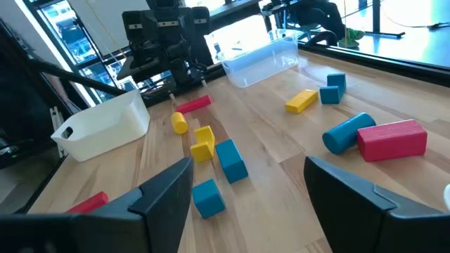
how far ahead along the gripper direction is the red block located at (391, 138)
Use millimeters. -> It's 137mm.
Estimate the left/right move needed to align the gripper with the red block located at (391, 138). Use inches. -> Estimate: 6.7in right.
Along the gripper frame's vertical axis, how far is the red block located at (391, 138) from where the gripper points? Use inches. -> The gripper should go 1.8in down.
